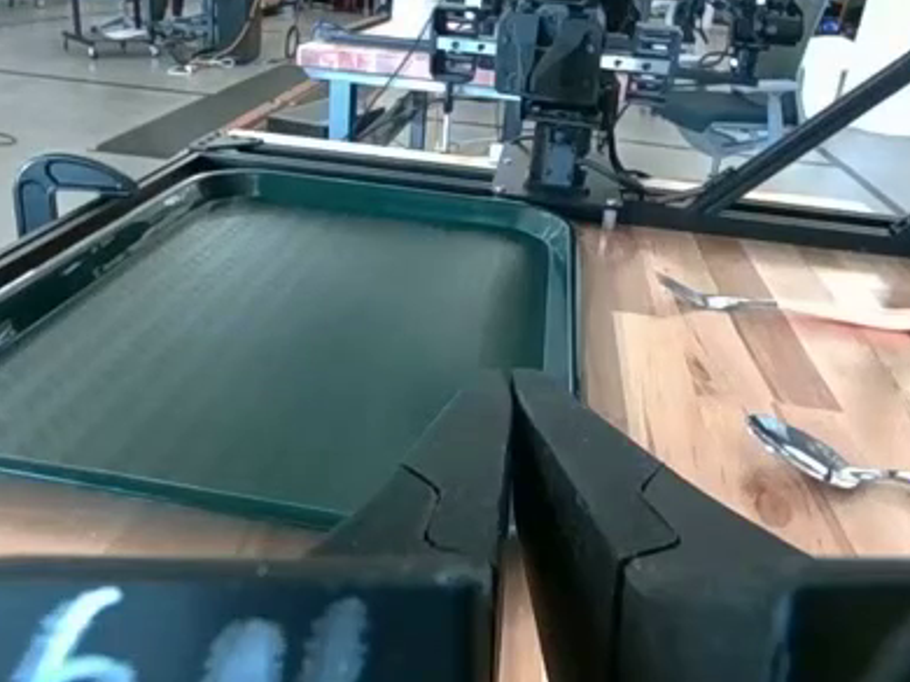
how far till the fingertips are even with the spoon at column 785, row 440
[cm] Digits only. 24.6
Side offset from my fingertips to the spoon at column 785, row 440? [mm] 167 right
